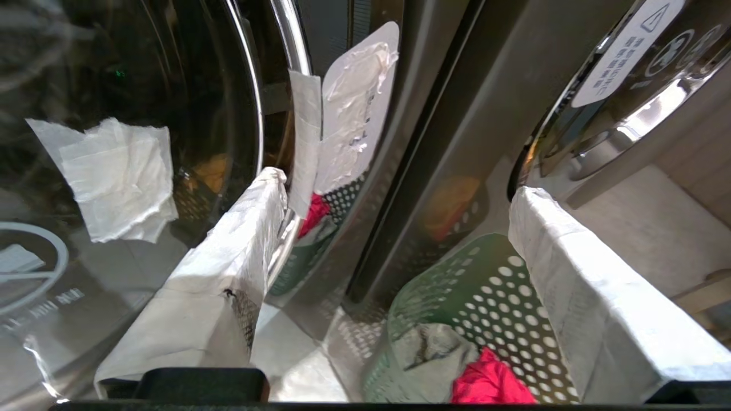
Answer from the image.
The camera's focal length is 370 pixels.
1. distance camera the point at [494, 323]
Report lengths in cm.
It's roughly 61.9 cm from the lens.
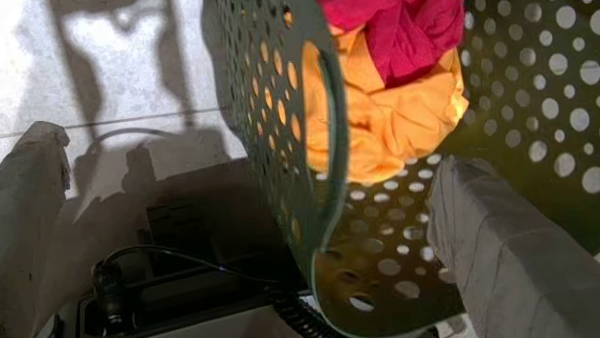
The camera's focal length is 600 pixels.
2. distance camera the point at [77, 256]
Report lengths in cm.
It's roughly 74.4 cm from the lens.
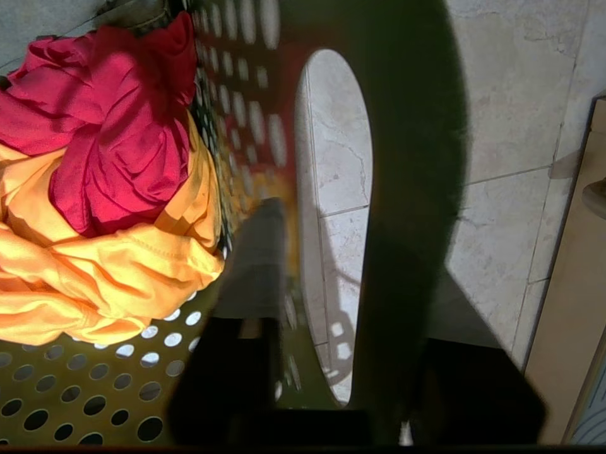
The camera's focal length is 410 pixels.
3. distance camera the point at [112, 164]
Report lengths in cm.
It's roughly 27.3 cm from the lens.
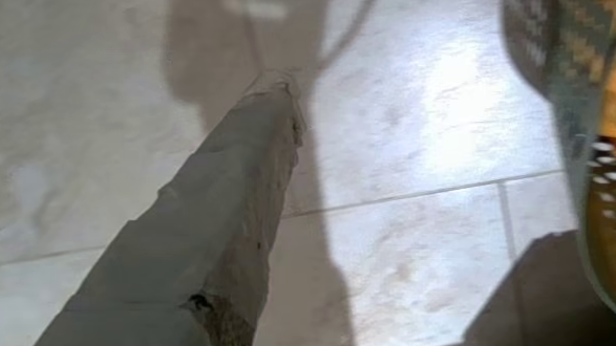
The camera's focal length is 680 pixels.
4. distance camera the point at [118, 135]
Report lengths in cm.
It's roughly 75.4 cm from the lens.
